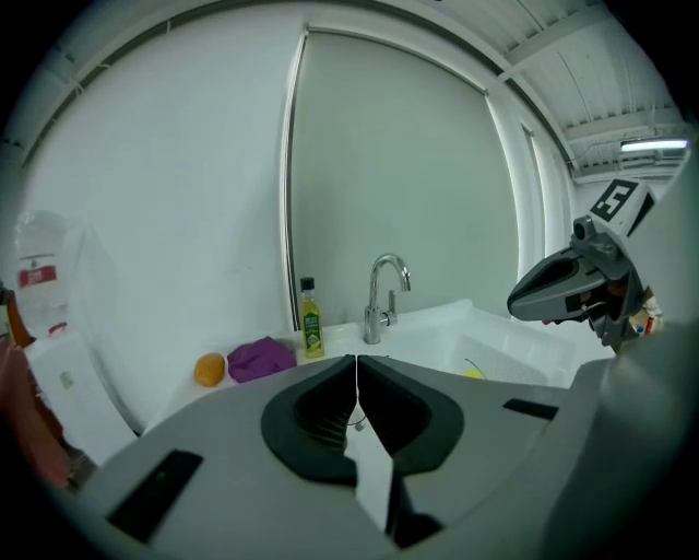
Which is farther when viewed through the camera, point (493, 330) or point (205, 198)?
point (493, 330)

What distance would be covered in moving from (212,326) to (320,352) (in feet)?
1.11

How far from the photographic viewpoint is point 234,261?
1.296 feet

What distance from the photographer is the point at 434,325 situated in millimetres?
533

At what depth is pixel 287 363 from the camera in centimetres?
34.7

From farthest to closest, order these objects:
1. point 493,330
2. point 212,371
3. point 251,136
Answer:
point 493,330 > point 251,136 > point 212,371

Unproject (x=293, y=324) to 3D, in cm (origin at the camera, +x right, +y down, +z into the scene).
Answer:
(-17.0, 13.6, 45.5)

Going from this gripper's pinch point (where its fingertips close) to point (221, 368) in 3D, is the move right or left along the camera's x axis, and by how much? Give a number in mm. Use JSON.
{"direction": "left", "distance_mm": 324}

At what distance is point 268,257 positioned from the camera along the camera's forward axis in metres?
0.42

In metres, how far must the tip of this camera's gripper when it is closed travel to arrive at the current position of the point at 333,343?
0.37

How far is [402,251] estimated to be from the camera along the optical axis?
0.64 m

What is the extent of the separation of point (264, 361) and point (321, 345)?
142 mm

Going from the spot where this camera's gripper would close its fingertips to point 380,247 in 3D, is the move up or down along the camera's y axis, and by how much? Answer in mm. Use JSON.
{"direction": "up", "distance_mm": 168}

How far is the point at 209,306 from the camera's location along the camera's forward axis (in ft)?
1.27

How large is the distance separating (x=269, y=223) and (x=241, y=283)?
183 mm

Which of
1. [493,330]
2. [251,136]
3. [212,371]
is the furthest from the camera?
[493,330]

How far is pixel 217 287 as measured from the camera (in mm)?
389

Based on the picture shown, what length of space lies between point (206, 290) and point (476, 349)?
813mm

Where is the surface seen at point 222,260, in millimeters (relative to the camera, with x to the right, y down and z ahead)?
(-356, -46, 384)

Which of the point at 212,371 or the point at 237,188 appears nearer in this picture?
the point at 212,371

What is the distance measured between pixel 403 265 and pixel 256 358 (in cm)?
40.3

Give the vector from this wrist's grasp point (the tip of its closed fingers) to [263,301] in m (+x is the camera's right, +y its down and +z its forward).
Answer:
(-0.256, 0.014, 0.321)

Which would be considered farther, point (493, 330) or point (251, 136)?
point (493, 330)

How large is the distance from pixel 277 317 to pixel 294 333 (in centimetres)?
6.6

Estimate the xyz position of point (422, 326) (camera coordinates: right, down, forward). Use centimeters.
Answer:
(24.2, 16.8, 53.0)

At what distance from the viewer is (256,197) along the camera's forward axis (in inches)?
15.22

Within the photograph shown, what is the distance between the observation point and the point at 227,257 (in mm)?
388
